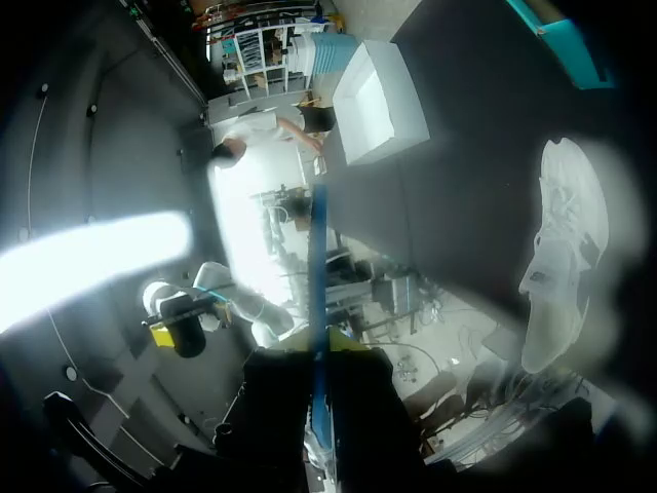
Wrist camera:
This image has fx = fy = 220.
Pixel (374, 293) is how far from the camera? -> 2.13 metres
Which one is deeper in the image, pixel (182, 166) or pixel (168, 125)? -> Pixel (182, 166)
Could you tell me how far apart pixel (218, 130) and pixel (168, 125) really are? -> 1.38 metres
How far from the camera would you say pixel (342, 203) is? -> 1.38 metres
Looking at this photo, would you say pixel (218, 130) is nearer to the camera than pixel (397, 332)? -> No
